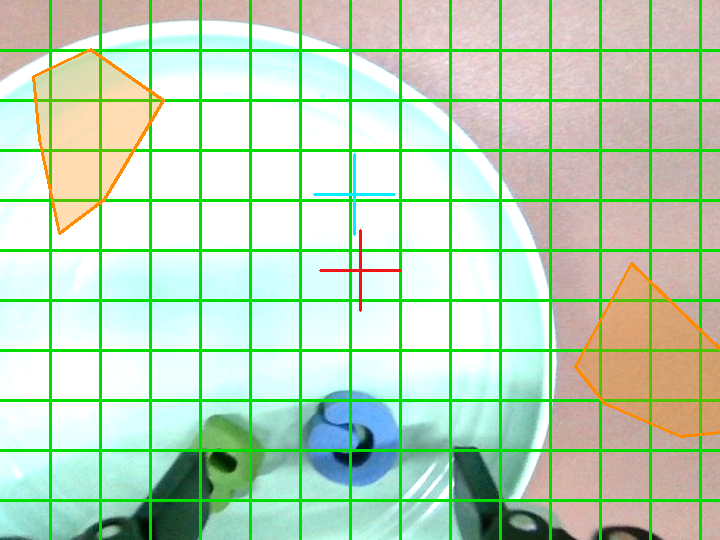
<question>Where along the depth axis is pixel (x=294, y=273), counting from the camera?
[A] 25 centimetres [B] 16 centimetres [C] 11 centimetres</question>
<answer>B</answer>
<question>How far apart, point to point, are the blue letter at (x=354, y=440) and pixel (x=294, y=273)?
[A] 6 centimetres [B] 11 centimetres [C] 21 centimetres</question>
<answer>A</answer>
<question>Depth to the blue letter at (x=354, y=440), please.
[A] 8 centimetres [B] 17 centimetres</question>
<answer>B</answer>
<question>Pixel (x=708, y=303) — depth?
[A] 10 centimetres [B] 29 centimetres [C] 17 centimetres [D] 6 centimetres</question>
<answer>C</answer>
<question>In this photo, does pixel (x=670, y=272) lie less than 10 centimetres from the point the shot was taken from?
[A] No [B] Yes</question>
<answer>A</answer>
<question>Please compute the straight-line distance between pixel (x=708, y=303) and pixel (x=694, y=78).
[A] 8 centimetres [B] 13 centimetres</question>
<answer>A</answer>
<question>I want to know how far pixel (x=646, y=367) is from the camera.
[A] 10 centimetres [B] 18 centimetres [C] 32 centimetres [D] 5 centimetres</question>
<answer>B</answer>
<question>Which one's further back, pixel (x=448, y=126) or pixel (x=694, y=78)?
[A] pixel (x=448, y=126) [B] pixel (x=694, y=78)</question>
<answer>B</answer>
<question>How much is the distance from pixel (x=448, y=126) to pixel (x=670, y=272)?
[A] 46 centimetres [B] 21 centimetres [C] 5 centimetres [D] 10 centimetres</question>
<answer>D</answer>
